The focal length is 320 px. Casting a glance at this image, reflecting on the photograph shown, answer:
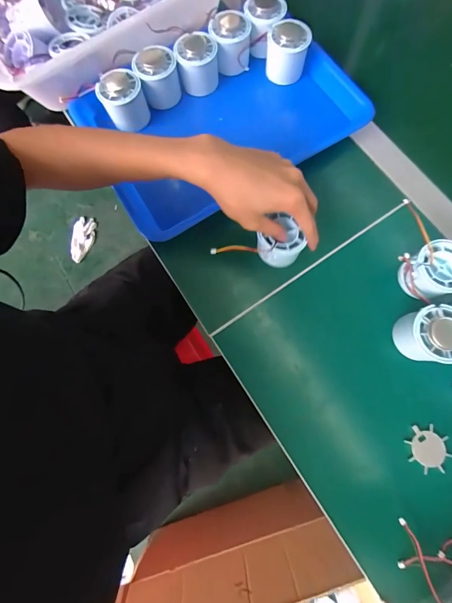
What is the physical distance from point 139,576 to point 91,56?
951mm

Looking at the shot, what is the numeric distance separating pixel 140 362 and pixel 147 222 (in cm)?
18.5

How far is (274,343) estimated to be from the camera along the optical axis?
525mm

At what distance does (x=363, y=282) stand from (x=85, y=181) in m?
0.375

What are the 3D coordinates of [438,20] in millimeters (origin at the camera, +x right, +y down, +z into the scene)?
(437, -581, 585)

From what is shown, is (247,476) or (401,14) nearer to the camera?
(401,14)

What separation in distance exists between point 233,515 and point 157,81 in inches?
39.34

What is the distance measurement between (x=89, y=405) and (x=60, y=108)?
0.393 meters

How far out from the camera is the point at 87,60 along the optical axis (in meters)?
0.365

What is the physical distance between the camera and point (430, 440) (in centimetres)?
33.3

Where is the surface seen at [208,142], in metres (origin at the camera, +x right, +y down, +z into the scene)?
(-0.015, -0.141, 0.264)

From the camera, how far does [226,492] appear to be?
101.1 cm

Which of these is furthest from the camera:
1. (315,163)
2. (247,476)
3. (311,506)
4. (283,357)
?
(247,476)

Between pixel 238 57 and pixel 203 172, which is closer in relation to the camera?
pixel 203 172

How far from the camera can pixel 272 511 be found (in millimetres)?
839

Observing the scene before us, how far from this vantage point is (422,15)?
58.1cm

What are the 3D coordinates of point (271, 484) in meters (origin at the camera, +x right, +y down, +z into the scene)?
(0.135, 0.523, 0.986)

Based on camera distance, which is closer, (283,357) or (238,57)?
(238,57)

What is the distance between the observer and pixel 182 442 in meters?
0.417

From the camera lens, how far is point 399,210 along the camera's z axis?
38.0 centimetres

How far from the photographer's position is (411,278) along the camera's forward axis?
13.16 inches

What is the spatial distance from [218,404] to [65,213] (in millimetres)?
1046

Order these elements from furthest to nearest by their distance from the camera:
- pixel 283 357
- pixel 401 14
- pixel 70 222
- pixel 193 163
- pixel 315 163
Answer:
pixel 70 222, pixel 401 14, pixel 283 357, pixel 315 163, pixel 193 163
